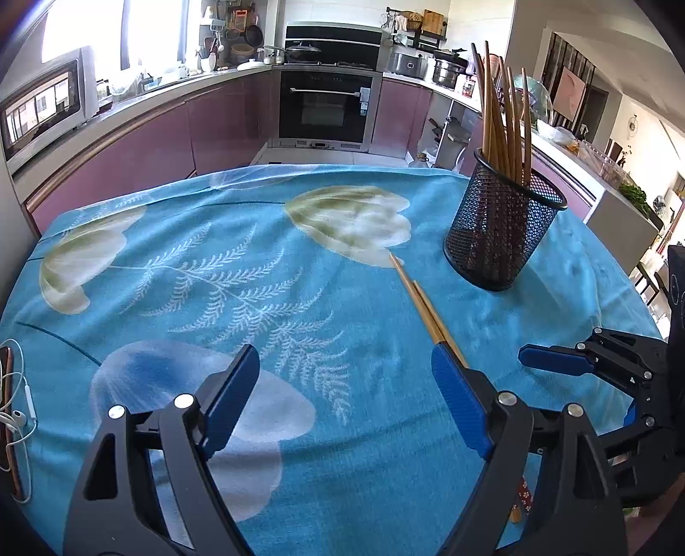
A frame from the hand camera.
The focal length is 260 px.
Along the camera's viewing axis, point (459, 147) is 139.9 cm out.
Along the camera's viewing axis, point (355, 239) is 23.0 cm out.
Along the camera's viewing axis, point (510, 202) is 15.6 cm out.
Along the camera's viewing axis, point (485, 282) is 20.6 cm out.
